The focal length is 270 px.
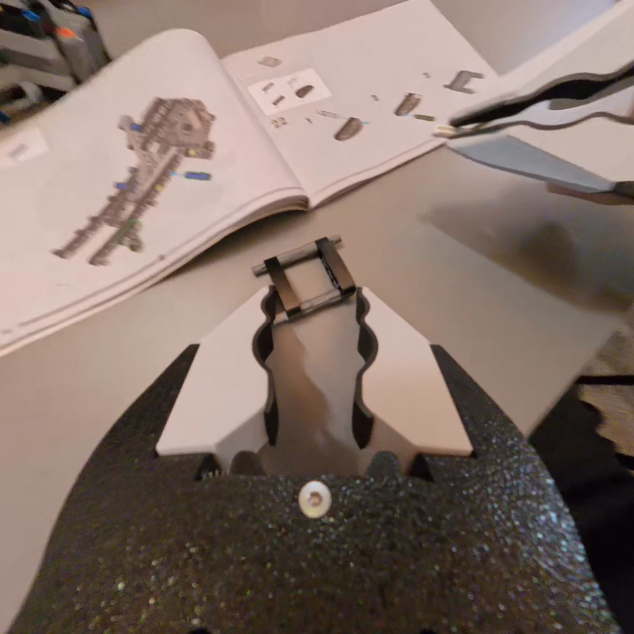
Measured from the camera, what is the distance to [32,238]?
14.5 cm

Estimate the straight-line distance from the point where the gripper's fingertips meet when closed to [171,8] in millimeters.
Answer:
240

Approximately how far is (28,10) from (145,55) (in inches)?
1.92

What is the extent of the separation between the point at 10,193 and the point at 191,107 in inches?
4.45

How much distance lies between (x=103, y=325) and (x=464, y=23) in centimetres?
35.4

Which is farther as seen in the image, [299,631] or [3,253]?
[3,253]

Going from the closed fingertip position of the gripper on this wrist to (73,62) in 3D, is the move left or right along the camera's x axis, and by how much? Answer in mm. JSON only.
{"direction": "left", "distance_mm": 138}

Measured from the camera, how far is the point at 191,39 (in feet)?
0.519

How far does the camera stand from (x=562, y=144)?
102 millimetres

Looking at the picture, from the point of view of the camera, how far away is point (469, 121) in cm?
11.6

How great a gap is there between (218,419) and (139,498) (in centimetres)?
2.1

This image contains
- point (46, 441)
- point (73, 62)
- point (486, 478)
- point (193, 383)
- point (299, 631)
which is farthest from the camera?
point (73, 62)

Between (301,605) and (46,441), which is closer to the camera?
(301,605)

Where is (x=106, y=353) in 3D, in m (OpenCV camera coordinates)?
(-0.109, 0.019, 0.137)

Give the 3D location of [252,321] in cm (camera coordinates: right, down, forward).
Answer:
(-2.5, 0.2, 10.5)

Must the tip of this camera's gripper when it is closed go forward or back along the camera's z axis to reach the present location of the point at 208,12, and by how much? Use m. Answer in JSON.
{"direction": "forward", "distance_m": 0.044}

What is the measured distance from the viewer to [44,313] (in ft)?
0.450

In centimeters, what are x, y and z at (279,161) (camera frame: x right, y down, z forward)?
(-2.2, -9.0, 15.4)

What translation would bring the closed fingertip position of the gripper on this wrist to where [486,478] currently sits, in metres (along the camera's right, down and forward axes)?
(0.036, 0.049, -0.096)

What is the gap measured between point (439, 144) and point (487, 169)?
39 mm

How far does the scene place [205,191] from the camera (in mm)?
143

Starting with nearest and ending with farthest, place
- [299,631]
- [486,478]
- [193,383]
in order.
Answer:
[299,631], [486,478], [193,383]

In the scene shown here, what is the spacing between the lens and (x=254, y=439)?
0.228 ft

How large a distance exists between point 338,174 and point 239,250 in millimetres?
81

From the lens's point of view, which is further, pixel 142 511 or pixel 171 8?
pixel 171 8

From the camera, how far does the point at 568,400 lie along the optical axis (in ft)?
0.779

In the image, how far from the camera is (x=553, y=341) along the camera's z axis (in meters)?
0.167
